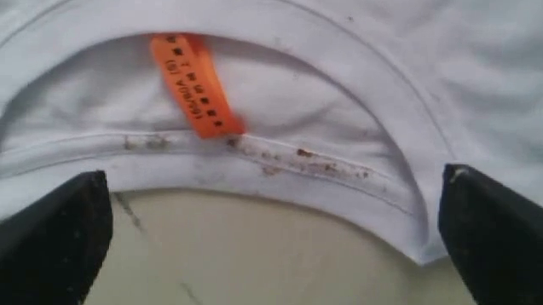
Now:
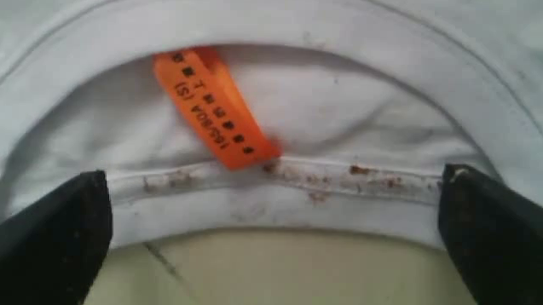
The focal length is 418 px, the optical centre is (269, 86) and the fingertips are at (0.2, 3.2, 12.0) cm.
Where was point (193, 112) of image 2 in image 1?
[177, 85]
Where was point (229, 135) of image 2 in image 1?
[205, 108]
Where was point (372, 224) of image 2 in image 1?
[310, 199]
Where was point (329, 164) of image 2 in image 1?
[281, 145]
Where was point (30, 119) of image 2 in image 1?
[36, 71]
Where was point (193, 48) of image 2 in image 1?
[184, 34]
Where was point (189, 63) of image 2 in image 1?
[179, 45]
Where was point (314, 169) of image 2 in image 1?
[269, 148]
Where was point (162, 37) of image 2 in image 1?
[160, 21]
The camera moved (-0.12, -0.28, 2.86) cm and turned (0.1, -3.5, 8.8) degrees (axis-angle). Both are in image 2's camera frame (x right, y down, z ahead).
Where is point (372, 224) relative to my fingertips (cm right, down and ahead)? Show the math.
Match in image 1: (310, 199)
Lens distortion: small
Without the rotation = (310, 199) rotated by (-0.1, 3.5, -8.8) degrees = (353, 191)
Shift in y = 191 - 224 = -33 px
Pixels from centre = 191 - 86 = 105 px
Depth = (focal length * move down - pixels from centre * move ahead) / shift = (418 * (-0.28) - 105 * 2.86) / (-33) = (-117.04 - 300.3) / (-33) = -417.34 / (-33) = 12.6 cm
Right of the camera = (x - centre x) * depth / focal length = (372 - 269) * 12.6 / 418 = 3.1 cm
Down from the camera = (y - centre y) * depth / focal length = (224 - 86) * 12.6 / 418 = 4.2 cm
From the fingertips = (right, down, depth) - fingertips = (3.1, 4.2, 12.6) - (0.2, 3.2, 12.0) = (2.9, 1.0, 0.6) cm
Between the fingers? maybe
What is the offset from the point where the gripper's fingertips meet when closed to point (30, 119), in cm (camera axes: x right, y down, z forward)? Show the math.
Match in image 1: (36, 71)
Lens distortion: small
Without the rotation = (36, 71) rotated by (-0.1, 3.5, -8.8) degrees = (69, 105)
Shift in x = 69 - 30 = 39 px
Pixels from centre = 69 - 269 = -200 px
Depth = (focal length * move right - pixels from centre * move ahead) / shift = (418 * (-0.12) - (-200) * 2.86) / 39 = (-50.16 - (-572)) / 39 = 521.84 / 39 = 13.4 cm
Right of the camera = (x - centre x) * depth / focal length = (30 - 269) * 13.4 / 418 = -7.7 cm
Down from the camera = (y - centre y) * depth / focal length = (119 - 86) * 13.4 / 418 = 1.1 cm
From the fingertips = (right, down, depth) - fingertips = (-7.7, 1.1, 13.4) - (0.2, 3.2, 12.0) = (-7.9, -2.1, 1.4) cm
Between the fingers? no
